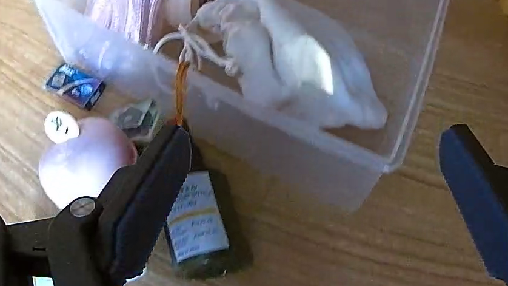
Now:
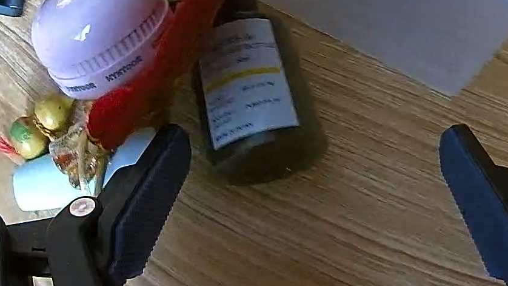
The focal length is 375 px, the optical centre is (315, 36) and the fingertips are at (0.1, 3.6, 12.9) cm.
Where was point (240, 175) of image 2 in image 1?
[195, 275]
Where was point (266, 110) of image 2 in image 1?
[208, 238]
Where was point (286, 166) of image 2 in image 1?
[226, 268]
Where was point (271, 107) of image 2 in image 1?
[211, 236]
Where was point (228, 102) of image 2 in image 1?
[183, 232]
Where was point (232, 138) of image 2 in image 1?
[187, 256]
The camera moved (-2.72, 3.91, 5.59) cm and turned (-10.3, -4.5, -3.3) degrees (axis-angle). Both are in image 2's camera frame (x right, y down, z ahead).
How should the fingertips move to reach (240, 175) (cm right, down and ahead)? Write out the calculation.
Match in image 1: (195, 275)
Lens distortion: too large to triangulate
Depth: about 12.1 cm
Right of the camera: about -2.6 cm
Down from the camera: about 4.8 cm
Offset = (right, down, depth) - fingertips = (-2.6, 4.8, 12.1) - (0.1, 3.6, 12.9) = (-2.7, 1.2, -0.8) cm
Would closing now pinch that exact spot? maybe
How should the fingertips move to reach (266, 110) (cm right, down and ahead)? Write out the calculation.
Match in image 1: (208, 238)
Lens distortion: too large to triangulate
Depth: about 11.5 cm
Right of the camera = (x - centre x) * depth / focal length = (266 - 315) * 11.5 / 375 = -1.5 cm
Down from the camera = (y - centre y) * depth / focal length = (110 - 36) * 11.5 / 375 = 2.3 cm
Offset = (right, down, depth) - fingertips = (-1.5, 2.3, 11.5) - (0.1, 3.6, 12.9) = (-1.6, -1.3, -1.4) cm
Would closing now pinch that exact spot? maybe
